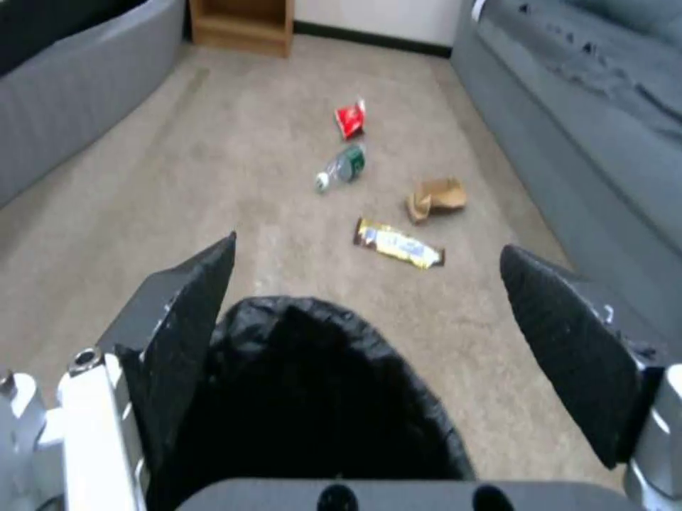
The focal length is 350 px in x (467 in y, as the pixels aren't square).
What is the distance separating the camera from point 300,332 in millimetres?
281

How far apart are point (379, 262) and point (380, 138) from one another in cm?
48.9

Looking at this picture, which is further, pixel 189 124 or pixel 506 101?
pixel 506 101

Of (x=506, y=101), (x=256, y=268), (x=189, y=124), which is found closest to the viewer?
(x=256, y=268)

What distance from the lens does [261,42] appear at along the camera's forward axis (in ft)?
4.83

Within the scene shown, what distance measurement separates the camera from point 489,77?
132.1cm

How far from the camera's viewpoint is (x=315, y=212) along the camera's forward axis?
0.86m

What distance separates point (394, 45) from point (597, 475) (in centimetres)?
165.8

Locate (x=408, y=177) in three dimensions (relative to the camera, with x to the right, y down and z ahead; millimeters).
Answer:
(198, -173, 1022)

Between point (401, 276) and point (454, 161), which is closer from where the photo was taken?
point (401, 276)

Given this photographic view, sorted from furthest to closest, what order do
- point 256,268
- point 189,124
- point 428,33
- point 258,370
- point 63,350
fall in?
point 428,33 → point 189,124 → point 256,268 → point 63,350 → point 258,370

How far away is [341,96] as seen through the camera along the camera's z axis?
4.362 feet

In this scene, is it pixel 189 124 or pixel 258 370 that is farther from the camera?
pixel 189 124

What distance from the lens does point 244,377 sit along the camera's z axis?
0.28m

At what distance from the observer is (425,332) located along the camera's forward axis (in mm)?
670

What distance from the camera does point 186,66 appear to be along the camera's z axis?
4.254 ft

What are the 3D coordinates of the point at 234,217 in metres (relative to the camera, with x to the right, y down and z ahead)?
(-0.246, -0.066, 0.801)

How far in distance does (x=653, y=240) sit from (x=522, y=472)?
1.407 ft

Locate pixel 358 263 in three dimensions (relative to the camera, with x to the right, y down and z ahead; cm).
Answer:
(3.9, 1.3, 76.5)

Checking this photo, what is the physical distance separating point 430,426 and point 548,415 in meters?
0.46

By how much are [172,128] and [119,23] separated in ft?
0.78

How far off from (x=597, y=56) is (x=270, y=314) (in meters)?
0.96

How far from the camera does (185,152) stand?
934 millimetres
